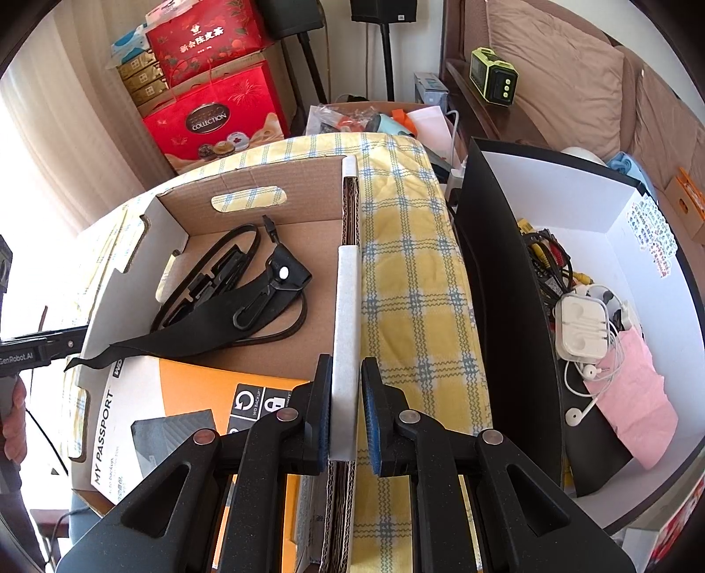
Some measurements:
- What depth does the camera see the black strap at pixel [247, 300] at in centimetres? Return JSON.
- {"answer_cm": 17.8}
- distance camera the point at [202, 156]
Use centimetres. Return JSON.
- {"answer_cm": 56.3}
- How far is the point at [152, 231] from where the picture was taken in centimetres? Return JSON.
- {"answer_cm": 18.4}
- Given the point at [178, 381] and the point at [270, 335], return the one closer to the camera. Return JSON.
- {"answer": "point at [178, 381]"}
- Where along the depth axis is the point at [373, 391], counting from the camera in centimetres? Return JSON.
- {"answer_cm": 9.0}
